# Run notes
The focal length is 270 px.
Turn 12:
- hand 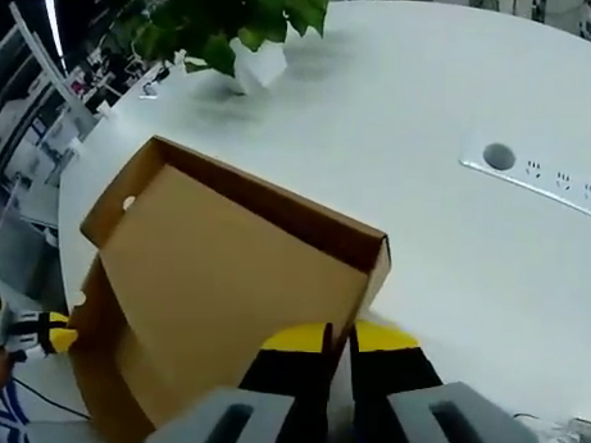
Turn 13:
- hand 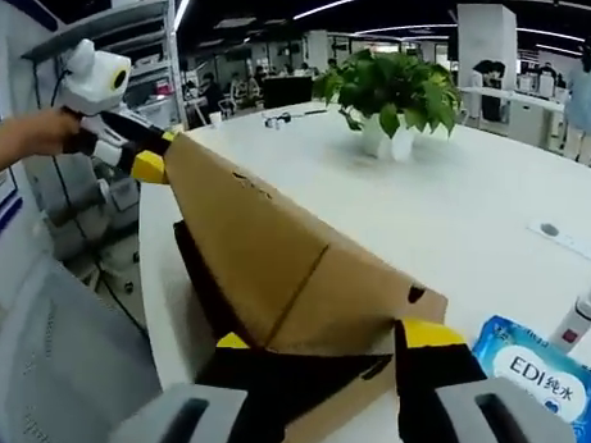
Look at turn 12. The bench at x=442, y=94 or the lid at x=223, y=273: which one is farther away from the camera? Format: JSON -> {"value": "bench"}
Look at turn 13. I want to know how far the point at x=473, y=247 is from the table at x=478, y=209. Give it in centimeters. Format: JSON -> {"value_cm": 12.4}
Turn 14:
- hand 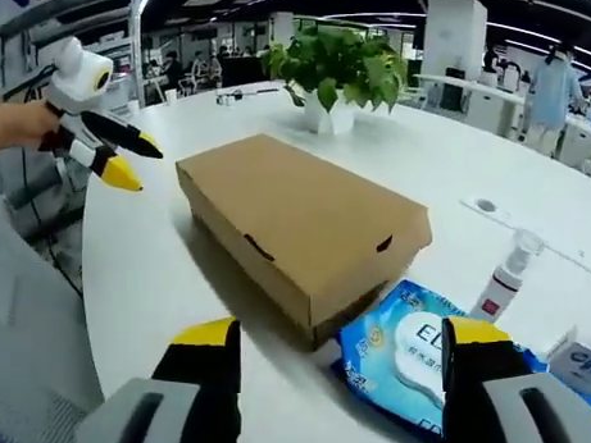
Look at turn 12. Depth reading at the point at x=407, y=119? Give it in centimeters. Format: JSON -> {"value_cm": 31.2}
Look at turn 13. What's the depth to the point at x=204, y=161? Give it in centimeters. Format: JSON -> {"value_cm": 17.7}
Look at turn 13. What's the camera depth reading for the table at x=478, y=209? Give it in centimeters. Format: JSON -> {"value_cm": 41.5}
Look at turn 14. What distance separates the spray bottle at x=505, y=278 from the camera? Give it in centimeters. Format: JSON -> {"value_cm": 16.2}
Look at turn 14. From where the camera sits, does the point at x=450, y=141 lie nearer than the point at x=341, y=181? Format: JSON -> {"value": false}
